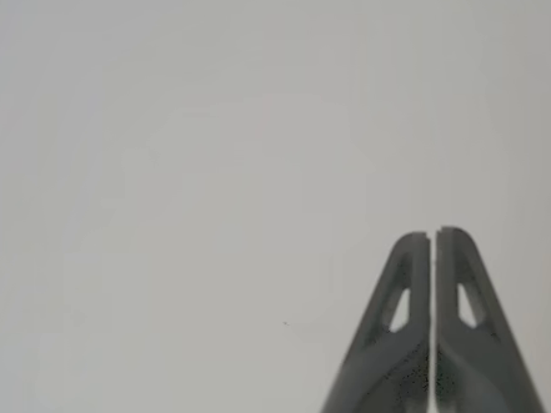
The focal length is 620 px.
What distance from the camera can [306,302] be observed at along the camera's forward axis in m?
0.65

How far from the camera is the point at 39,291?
69.5cm

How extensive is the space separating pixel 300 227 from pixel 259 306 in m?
0.10

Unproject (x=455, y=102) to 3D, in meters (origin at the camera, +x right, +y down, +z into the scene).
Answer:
(0.155, -0.090, 0.520)

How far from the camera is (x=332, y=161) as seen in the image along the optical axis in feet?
1.86

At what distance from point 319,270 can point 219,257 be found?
9.8cm

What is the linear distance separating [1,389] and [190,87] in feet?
1.36

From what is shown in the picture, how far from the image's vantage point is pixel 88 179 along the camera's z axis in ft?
2.05

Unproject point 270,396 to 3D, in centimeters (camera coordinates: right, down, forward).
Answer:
(-0.2, 21.0, 72.9)

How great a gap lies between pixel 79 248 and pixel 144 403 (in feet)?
0.67

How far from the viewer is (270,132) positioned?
567 millimetres

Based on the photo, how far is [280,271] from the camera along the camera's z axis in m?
0.64

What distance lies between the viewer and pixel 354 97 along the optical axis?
1.755 ft

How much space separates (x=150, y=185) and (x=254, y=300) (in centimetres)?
15.5

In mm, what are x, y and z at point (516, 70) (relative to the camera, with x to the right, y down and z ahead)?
(204, -116, 496)

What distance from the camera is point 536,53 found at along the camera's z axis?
486mm

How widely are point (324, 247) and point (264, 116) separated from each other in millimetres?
145

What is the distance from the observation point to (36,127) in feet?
1.99
